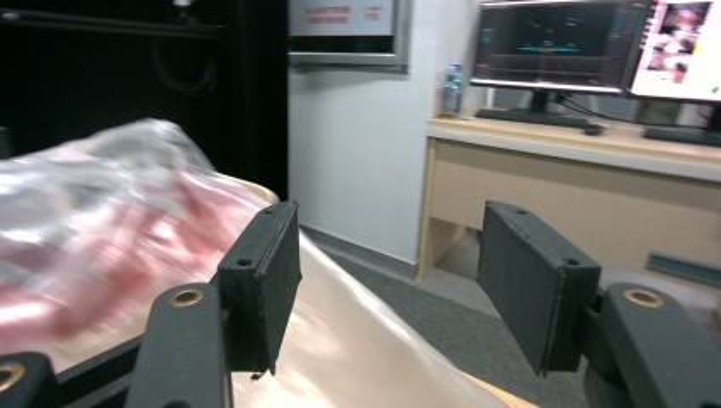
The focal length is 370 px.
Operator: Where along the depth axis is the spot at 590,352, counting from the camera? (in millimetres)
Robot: 69 millimetres.
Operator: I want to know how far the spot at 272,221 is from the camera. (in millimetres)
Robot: 91 millimetres.
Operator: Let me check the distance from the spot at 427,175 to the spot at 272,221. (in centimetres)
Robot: Best guess: 148.4 centimetres.
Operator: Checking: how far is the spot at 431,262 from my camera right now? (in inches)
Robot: 69.6 inches from the camera.
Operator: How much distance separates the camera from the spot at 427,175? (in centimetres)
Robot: Looks like 153.9 centimetres.
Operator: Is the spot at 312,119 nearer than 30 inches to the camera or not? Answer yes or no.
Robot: No.
